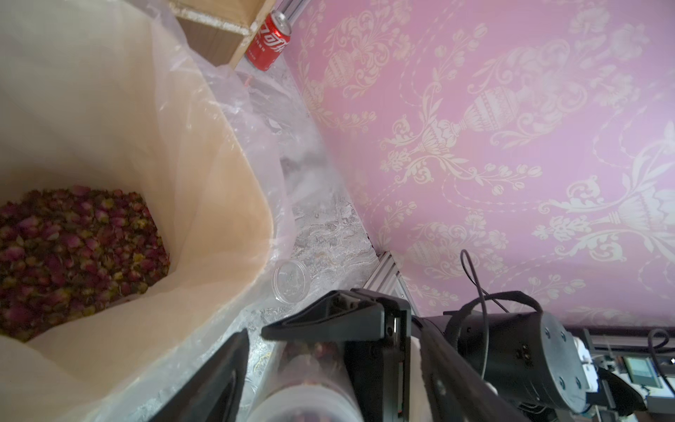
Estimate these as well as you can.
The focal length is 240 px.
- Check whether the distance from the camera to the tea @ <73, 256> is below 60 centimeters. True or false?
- True
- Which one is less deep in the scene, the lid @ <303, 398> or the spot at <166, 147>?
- The lid @ <303, 398>
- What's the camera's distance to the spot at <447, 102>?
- 55.2 centimeters
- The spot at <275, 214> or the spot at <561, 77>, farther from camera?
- The spot at <561, 77>
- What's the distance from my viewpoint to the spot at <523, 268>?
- 58.3 centimeters
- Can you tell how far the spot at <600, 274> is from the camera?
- 50.4 centimeters
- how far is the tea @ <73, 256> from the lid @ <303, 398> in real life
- 32.5 centimeters
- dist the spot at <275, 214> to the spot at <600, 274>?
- 70.2 centimeters
